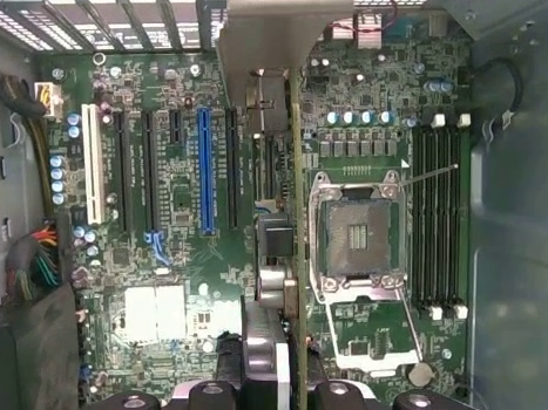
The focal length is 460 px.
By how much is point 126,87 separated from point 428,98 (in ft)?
0.753

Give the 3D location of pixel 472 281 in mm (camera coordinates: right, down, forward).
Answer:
(157, 61, 374)

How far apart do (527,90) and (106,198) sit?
295mm

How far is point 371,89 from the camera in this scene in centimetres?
35.7

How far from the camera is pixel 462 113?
36.5cm

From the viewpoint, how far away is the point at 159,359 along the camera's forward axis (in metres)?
0.351

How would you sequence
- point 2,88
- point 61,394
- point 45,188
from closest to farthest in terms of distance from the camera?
point 2,88
point 61,394
point 45,188

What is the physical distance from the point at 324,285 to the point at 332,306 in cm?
2.0

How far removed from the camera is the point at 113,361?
0.348 meters

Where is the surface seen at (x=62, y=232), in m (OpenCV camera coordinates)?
(-0.151, 0.020, 0.321)

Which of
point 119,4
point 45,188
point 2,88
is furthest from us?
point 45,188

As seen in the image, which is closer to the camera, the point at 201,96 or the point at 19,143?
the point at 19,143

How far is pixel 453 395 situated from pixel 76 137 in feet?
1.183

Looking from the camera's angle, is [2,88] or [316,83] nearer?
[2,88]

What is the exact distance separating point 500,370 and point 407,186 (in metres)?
0.149

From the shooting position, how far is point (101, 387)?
0.349 meters

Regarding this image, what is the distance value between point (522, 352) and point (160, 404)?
0.958 feet

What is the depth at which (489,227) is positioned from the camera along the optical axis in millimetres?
353

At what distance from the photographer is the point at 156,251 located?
1.102ft

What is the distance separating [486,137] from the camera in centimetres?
35.3

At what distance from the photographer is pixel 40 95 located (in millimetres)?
300

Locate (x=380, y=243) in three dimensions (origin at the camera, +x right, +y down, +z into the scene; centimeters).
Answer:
(8.3, 3.0, 36.5)

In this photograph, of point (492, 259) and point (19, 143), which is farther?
point (492, 259)
